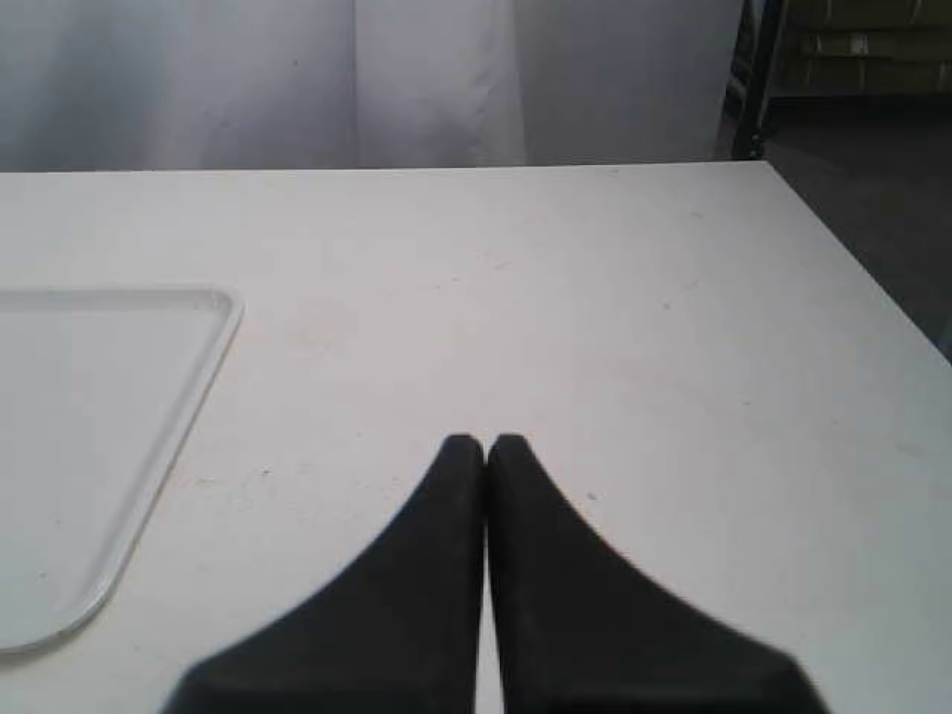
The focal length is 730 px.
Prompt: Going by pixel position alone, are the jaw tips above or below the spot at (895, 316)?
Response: Below.

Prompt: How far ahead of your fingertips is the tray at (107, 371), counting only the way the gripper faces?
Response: 296 mm.

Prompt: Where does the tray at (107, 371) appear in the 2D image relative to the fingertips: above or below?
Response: Above.

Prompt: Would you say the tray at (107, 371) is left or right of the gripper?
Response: Left.

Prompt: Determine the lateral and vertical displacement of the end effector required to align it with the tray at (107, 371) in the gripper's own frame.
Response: 213 mm left; 102 mm down.

